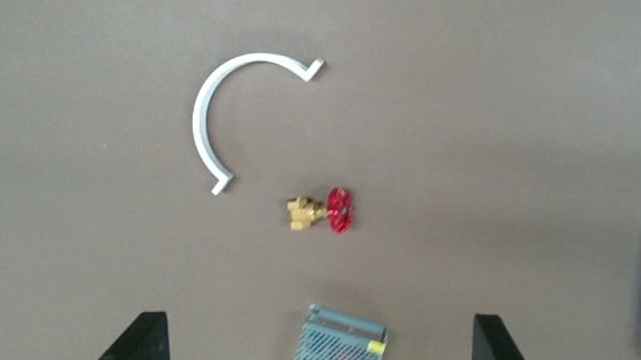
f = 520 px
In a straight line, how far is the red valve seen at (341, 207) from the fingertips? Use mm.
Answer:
Around 416mm.
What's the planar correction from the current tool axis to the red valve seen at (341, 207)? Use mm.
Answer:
3mm left, 42mm down.
